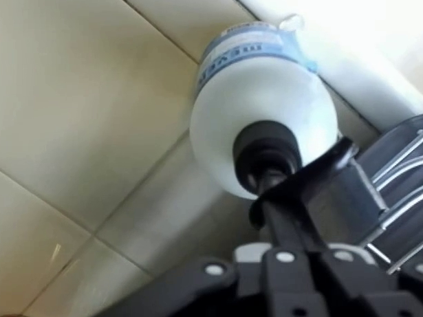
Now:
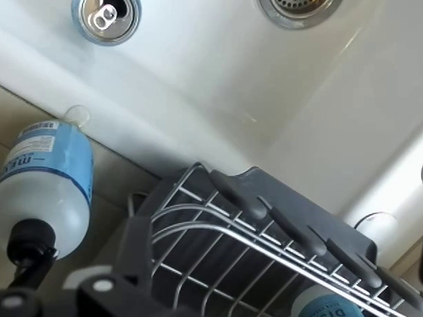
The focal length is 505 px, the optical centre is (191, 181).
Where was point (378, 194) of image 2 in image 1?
out of view
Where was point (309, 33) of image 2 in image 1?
out of view
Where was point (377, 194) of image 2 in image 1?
out of view
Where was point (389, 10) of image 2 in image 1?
out of view
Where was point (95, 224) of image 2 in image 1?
hidden
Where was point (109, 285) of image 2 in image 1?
on the gripper
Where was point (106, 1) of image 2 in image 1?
out of view
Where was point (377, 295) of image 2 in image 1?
out of view
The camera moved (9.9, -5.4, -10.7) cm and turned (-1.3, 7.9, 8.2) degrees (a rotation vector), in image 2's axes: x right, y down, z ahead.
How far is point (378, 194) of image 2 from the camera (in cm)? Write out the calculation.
Same point in image 1: out of view, so can't triangulate
Depth by eye ≈ 51.5 cm
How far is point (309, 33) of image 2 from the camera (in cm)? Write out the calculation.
Same point in image 1: out of view, so can't triangulate
Depth by eye ≈ 62.5 cm
